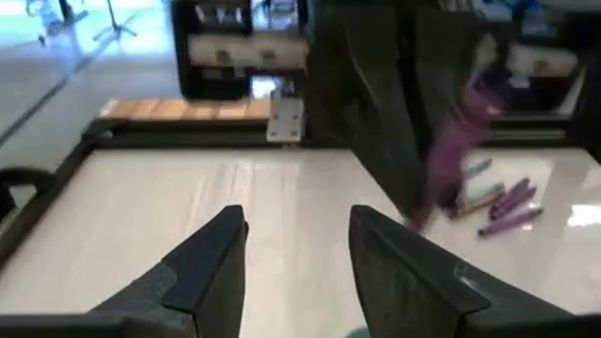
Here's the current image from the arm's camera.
Question: Before grasping the blurred purple crayon at (450, 161), does the gripper need to go left?
Answer: No.

Question: In the camera on the hand, the blurred purple crayon at (450, 161) is how much up or down from the gripper center line? Reply in plain English.
Answer: Estimate: 1.0 centimetres up.

Question: Report the distance the blurred purple crayon at (450, 161) lies ahead of the fingertips along the gripper's heading. Reply in plain English.
Answer: It's 2.1 centimetres.

